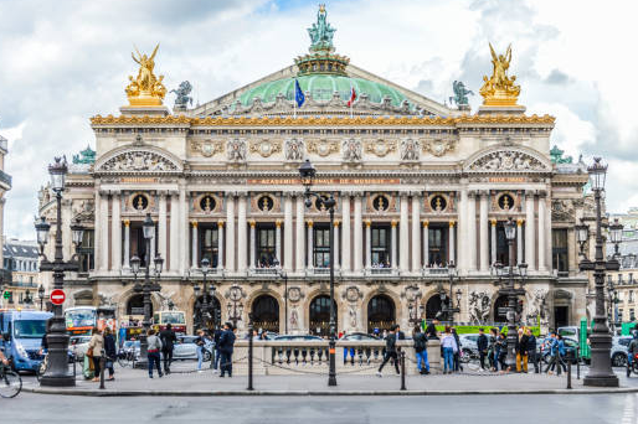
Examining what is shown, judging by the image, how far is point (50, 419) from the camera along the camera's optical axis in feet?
80.2

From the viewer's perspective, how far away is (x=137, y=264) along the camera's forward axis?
217ft

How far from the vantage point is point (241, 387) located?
117ft

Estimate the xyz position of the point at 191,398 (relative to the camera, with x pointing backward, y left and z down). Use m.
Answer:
(-31.93, 3.59, 5.28)

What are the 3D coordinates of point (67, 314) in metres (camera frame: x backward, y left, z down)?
(-72.93, 16.20, 6.60)

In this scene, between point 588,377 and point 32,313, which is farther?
point 32,313

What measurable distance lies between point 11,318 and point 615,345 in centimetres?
2980

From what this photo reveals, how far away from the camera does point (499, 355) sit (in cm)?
5150

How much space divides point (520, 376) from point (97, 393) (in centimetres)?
1911

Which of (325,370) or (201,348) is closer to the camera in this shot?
(325,370)

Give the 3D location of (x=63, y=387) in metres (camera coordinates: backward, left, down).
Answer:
(-34.78, 7.85, 5.40)

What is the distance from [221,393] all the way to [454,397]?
6.84 metres

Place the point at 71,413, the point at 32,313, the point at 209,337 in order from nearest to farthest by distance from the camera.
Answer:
the point at 71,413 → the point at 32,313 → the point at 209,337

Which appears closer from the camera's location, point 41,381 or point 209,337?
point 41,381

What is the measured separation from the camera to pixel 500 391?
34.0 meters

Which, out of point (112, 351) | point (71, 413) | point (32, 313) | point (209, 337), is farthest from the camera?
point (209, 337)

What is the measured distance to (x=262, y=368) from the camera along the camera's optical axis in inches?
1760

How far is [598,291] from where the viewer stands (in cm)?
3704

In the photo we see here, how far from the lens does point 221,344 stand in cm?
4256

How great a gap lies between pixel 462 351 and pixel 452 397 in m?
29.8

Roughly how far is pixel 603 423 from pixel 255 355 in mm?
23400

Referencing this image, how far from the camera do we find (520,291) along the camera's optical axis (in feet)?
206

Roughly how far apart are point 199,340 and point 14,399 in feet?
87.6
